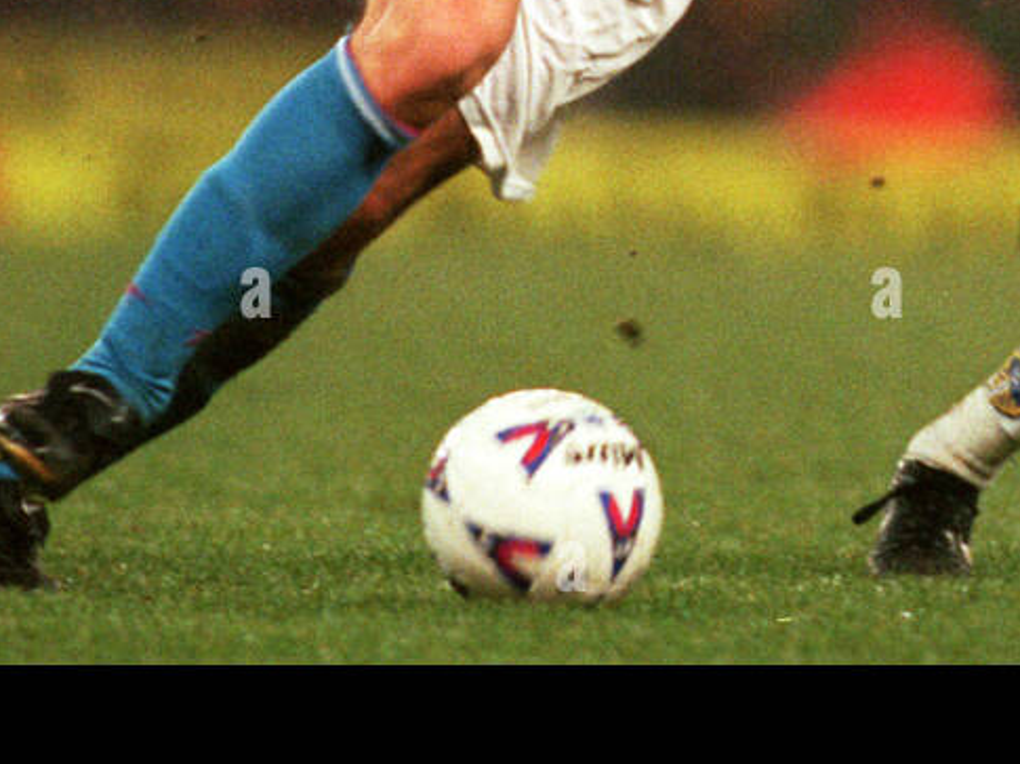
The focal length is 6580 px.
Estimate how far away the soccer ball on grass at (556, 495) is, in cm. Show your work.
Edges: (421, 495), (662, 495)
Real size ≈ 31.1 cm
Size in pixels = 662 − 421 = 241 px
Depth = focal length × real size ÷ size in pixels = 6580 × 31.1 ÷ 241 = 849.1 cm
